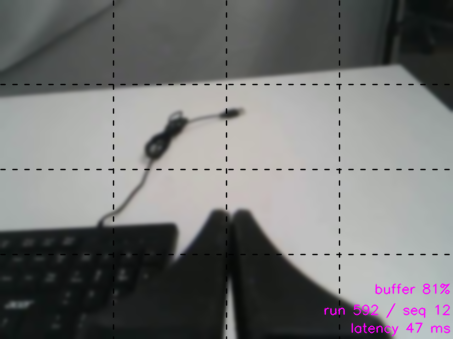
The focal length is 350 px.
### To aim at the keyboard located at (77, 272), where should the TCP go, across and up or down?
0.120 m to the left, 0.115 m down

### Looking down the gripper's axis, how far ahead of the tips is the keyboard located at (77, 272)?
0.134 m

